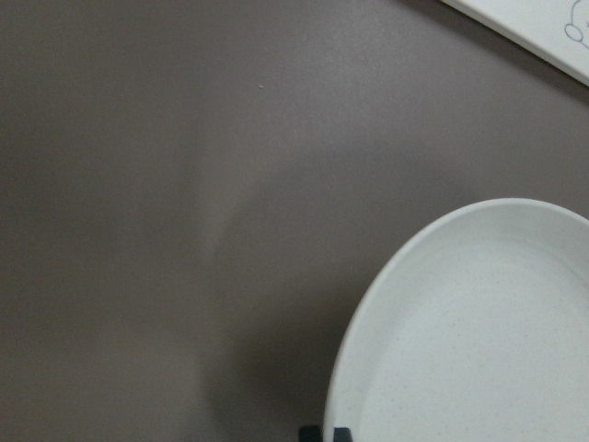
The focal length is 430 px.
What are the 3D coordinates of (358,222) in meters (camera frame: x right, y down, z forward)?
(0.036, -0.001, 0.244)

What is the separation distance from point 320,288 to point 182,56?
141mm

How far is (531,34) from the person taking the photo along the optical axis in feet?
0.987

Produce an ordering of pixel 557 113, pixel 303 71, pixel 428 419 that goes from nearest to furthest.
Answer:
pixel 428 419 → pixel 303 71 → pixel 557 113

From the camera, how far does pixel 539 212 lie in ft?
0.630

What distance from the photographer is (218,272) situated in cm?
21.4

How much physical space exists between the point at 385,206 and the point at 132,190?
139 mm

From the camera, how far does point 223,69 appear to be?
0.225 m

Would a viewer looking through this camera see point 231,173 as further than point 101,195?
Yes

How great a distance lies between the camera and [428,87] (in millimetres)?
271

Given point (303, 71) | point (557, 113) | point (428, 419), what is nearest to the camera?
point (428, 419)

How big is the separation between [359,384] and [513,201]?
0.338 ft

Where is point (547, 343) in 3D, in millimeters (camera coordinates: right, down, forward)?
(125, 60, 211)

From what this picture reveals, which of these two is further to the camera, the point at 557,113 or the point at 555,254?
the point at 557,113

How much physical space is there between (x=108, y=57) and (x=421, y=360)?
202mm

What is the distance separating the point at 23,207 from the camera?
186mm

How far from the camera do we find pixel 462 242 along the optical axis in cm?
19.2

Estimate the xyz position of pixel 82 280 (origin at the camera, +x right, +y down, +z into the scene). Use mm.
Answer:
(-95, 26, 192)

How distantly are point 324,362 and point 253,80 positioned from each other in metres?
0.156

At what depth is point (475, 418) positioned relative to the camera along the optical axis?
0.633 ft

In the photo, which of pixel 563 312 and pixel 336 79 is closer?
pixel 563 312

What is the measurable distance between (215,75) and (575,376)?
0.240 metres

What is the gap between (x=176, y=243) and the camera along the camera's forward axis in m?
0.208
